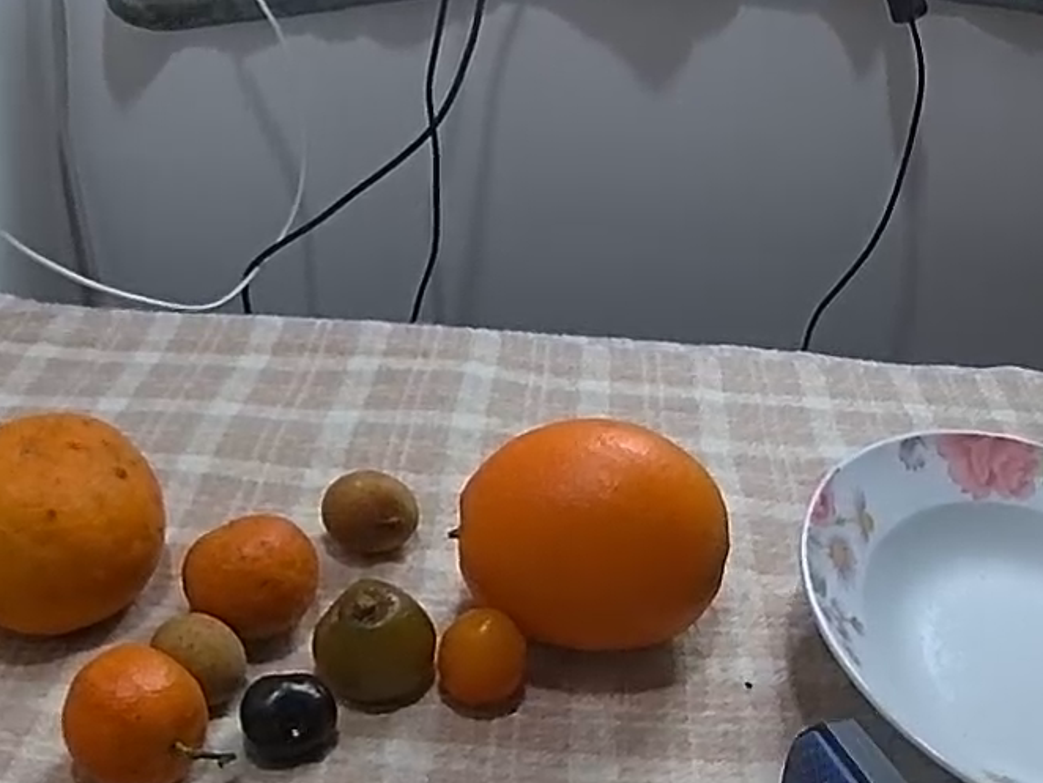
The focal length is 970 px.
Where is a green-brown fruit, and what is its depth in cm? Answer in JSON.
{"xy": [377, 635], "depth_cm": 25.5}
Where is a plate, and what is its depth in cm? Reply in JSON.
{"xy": [1042, 621], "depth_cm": 26.6}
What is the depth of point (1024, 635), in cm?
26.1
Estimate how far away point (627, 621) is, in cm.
25.2
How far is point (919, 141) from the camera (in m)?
0.496
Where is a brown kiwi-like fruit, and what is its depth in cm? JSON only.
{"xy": [367, 506], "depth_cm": 30.5}
